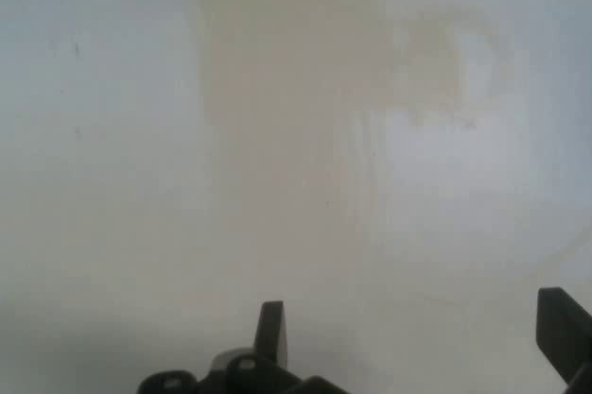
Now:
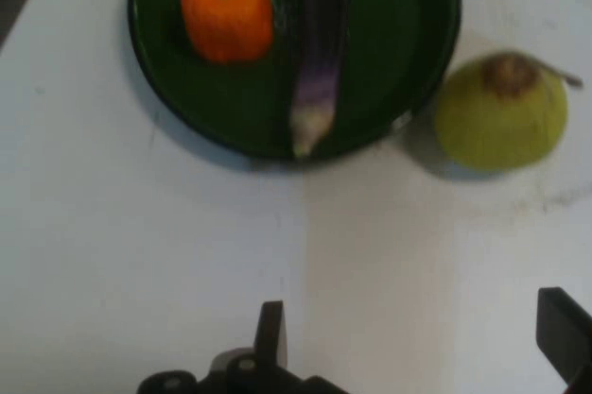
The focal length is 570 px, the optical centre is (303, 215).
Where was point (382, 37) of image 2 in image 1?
out of view
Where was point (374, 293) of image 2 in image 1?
[180, 41]
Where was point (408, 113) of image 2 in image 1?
out of view
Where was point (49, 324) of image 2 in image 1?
out of view
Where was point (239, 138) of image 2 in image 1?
out of view
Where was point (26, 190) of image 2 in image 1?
out of view
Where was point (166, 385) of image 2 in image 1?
on the gripper
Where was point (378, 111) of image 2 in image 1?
out of view
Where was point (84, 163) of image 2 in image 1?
out of view
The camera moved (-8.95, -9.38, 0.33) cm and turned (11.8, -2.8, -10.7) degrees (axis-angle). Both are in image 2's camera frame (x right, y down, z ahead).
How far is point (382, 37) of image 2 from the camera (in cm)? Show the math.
Same point in image 1: out of view, so can't triangulate
Depth by eye ~ 40.4 cm
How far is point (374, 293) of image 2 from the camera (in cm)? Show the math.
Same point in image 1: (180, 41)
Lens distortion: small
With the camera's turn undone = (180, 41) rotated by (-11.8, 2.8, 10.7) degrees = (235, 148)
Disparity in y = 148 - 293 = -145 px
Pixels from centre = 148 - 215 = -67 px
Depth = (focal length * move down - pixels from centre * move ahead) / disparity = (570 * (-9.38) - (-67) * 0.33) / (-145) = (-5346.6 - (-22.11)) / (-145) = -5324.49 / (-145) = 36.7 cm
